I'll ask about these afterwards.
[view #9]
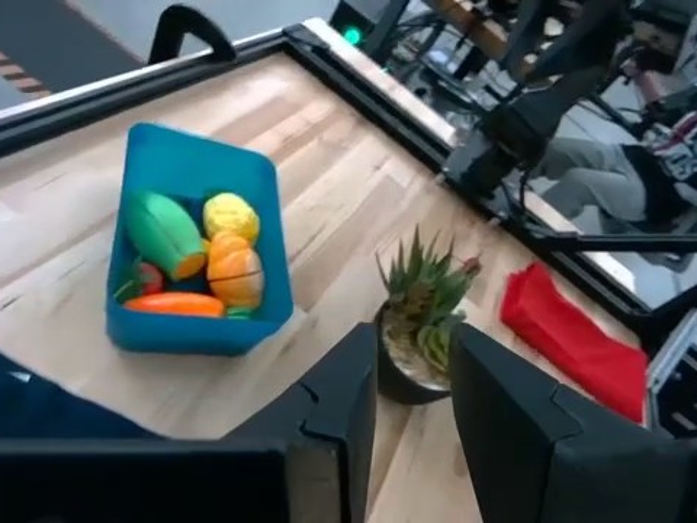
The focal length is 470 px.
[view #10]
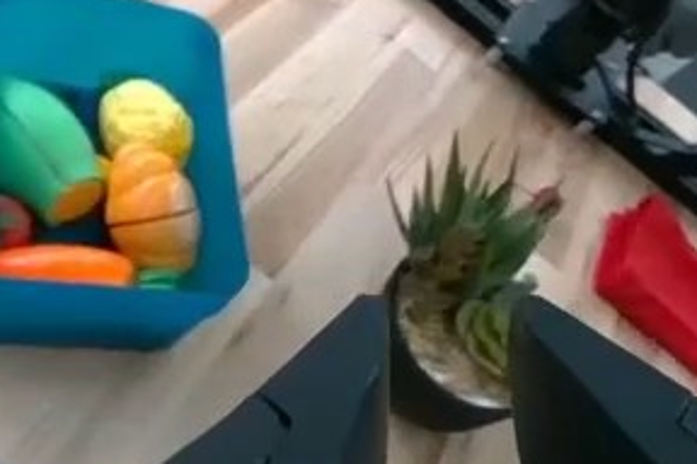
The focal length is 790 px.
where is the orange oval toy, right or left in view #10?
left
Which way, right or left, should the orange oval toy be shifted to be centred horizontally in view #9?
right
